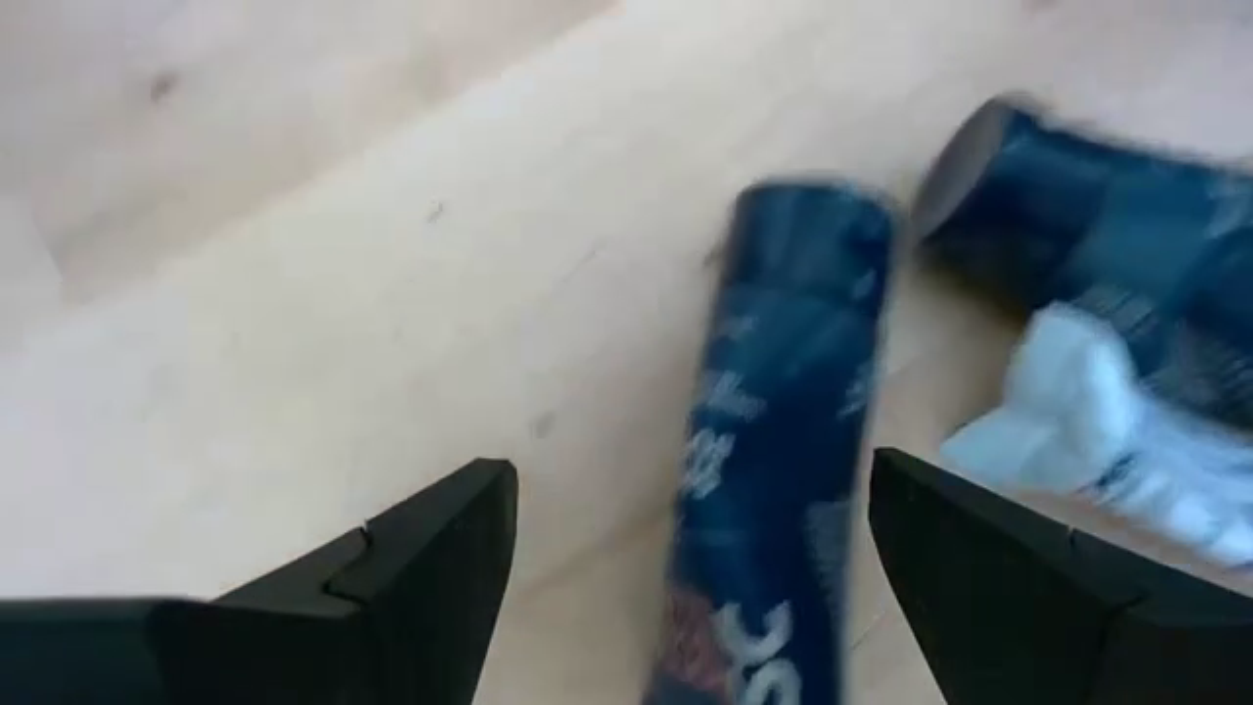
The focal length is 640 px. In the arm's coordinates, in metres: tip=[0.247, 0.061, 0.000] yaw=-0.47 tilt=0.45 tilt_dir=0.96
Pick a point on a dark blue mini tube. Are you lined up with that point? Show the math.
Dark blue mini tube: pixel (772, 431)
Spot straight below the gripper: (689, 469)
Offset right in the picture ≈ 0.014 m
Offset up in the picture ≈ 0.006 m
Picture right, in the arm's axes = (cos(yaw), sin(yaw)) = (cos(-0.47), sin(-0.47)) = (0.892, -0.453)
Picture up, in the arm's axes = (-sin(yaw), cos(yaw)) = (0.453, 0.892)
Move = offset right × picture right + offset up × picture up = 0.014 × (0.892, -0.453) + 0.006 × (0.453, 0.892) = (0.015, -0.001) m
Target = tip + move = (0.247, 0.061) + (0.015, -0.001) = (0.262, 0.060) m
Distance to move = √(0.015² + (-0.001)²) = 0.015 m
Lined up (within 0.02 m)? 0.015 < 0.02, so yes
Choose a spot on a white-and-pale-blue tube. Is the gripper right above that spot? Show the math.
White-and-pale-blue tube: pixel (1097, 423)
Spot straight below the gripper: (689, 469)
Offset right in the picture ≈ 0.077 m
Offset up in the picture ≈ 0.008 m
Picture right, in the arm's axes = (cos(yaw), sin(yaw)) = (cos(-0.47), sin(-0.47)) = (0.892, -0.453)
Picture up, in the arm's axes = (-sin(yaw), cos(yaw)) = (0.453, 0.892)
Move = offset right × picture right + offset up × picture up = 0.077 × (0.892, -0.453) + 0.008 × (0.453, 0.892) = (0.072, -0.028) m
Target = tip + move = (0.247, 0.061) + (0.072, -0.028) = (0.319, 0.033) m
Distance to move = √(0.072² + (-0.028)²) = 0.077 m
Lined up (within 0.02 m)? 0.077 ≥ 0.02, so no
